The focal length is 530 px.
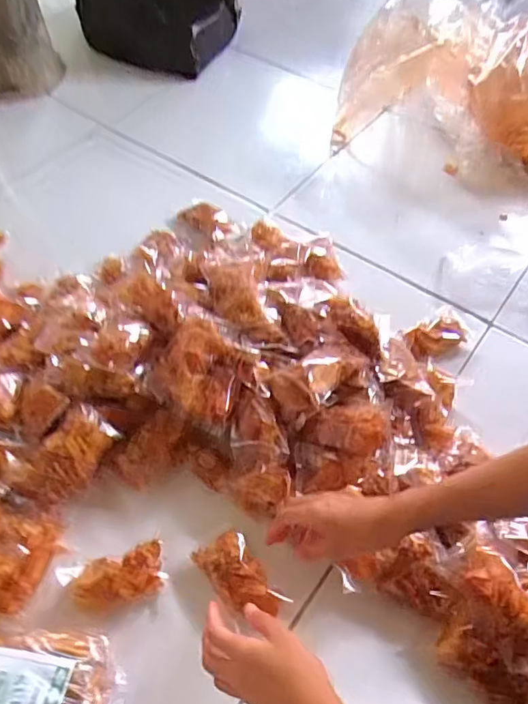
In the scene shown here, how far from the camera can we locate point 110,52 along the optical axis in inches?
50.48

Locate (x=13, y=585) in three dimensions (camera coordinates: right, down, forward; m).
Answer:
(-0.240, 0.225, 0.491)

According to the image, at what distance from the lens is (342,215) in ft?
2.903

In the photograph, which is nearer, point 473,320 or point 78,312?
point 78,312

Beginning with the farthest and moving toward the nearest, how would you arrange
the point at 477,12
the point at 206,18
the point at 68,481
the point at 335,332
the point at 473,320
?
1. the point at 477,12
2. the point at 206,18
3. the point at 473,320
4. the point at 335,332
5. the point at 68,481

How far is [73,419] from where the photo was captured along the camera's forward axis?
56.0cm

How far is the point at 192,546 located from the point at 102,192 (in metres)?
0.825

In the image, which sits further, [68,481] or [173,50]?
[173,50]

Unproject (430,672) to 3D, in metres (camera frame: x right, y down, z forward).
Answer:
(0.162, 0.314, 0.496)

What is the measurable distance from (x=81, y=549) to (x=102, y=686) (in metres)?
0.136

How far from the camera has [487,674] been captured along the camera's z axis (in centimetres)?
48.0

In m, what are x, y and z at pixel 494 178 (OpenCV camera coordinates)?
(0.401, -0.299, 0.939)

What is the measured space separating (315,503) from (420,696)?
0.213m

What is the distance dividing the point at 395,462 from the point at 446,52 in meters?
0.758

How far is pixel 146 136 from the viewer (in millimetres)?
1345

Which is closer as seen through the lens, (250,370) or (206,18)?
(250,370)

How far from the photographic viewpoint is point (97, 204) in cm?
116.0

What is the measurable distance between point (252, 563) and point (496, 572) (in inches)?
9.57

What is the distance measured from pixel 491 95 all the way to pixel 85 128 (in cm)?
72.8

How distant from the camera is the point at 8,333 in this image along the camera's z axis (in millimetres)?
703

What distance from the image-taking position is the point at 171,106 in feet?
4.153

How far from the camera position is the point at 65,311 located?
2.240 ft

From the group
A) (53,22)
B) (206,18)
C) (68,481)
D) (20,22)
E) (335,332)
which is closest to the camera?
(68,481)
